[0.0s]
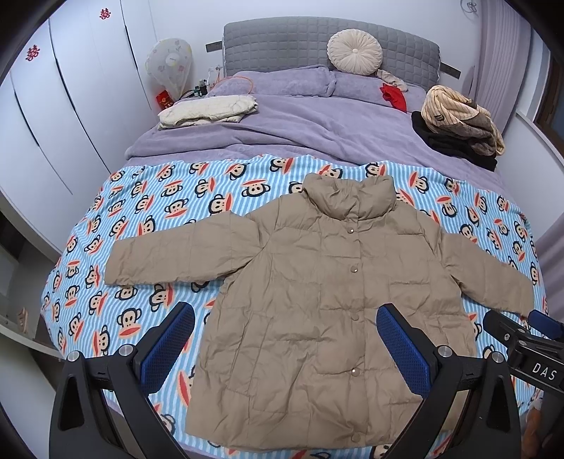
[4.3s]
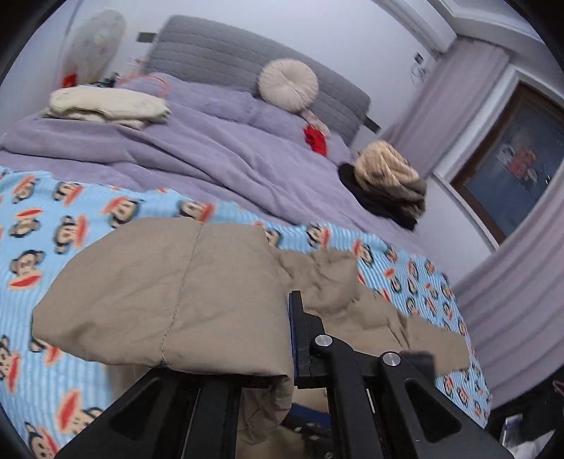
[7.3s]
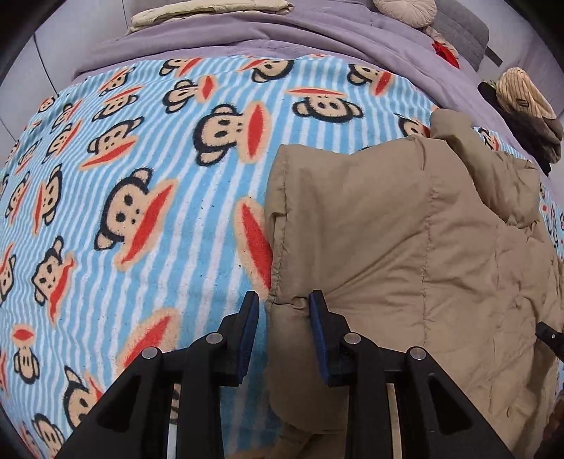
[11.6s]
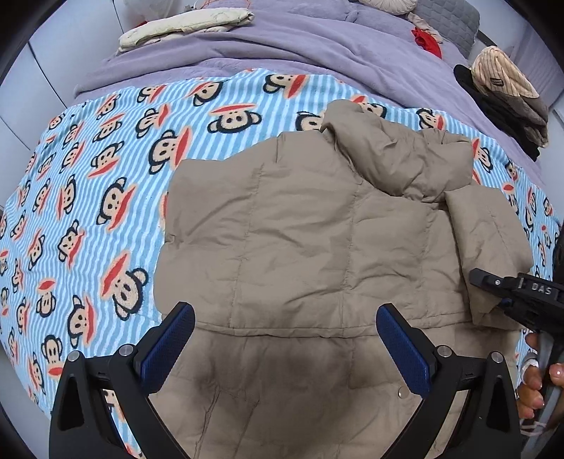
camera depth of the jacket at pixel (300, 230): 20 centimeters
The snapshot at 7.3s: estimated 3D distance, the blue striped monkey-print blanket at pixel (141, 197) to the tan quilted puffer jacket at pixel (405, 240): 19 centimeters
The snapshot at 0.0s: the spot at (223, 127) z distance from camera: 76 centimeters
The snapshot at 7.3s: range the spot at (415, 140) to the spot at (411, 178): 6 centimeters
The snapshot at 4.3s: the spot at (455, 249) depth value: 109 centimeters
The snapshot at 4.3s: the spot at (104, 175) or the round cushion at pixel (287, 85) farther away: the round cushion at pixel (287, 85)
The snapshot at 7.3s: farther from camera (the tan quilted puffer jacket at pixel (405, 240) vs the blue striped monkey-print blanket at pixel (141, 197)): the blue striped monkey-print blanket
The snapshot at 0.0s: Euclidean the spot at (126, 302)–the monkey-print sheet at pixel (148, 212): 29 centimeters
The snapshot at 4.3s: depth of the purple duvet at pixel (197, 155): 47 centimeters
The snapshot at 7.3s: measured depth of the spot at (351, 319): 11 centimeters
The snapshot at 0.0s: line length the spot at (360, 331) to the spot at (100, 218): 86 centimeters
